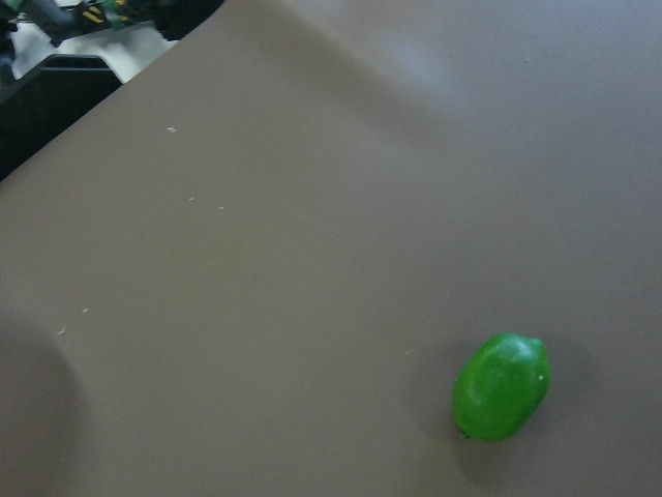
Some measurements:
Point column 82, row 145 nearer to the lens than point column 544, row 428? (yes/no) no
Which is closer to the camera if you compare point column 65, row 126 and point column 578, row 359? point column 578, row 359
Could you estimate how far point column 192, row 99 is from the camera, in centimetres? Roughly is fine. approx. 43cm
